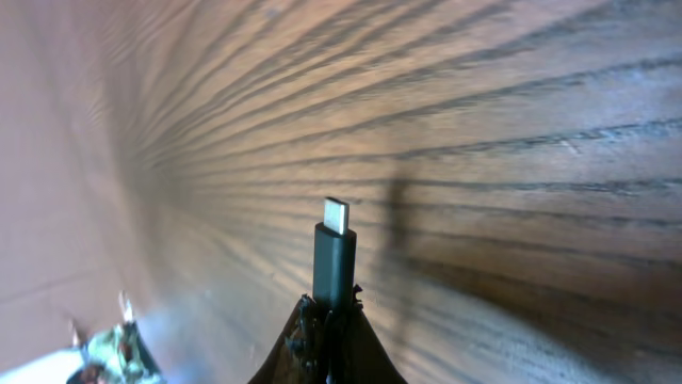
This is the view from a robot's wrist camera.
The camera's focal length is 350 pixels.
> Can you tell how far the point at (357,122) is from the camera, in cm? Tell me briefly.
In this image, the depth of the point at (357,122) is roughly 10 centimetres.
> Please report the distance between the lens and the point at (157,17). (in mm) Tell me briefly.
The point at (157,17) has a depth from the camera of 199 millimetres.
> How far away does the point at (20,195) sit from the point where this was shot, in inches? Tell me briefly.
Looking through the camera, the point at (20,195) is about 27 inches away.
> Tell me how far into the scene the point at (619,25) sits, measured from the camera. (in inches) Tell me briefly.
The z-distance from the camera to the point at (619,25) is 2 inches.
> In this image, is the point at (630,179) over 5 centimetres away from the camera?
yes
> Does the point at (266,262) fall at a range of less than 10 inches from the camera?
yes
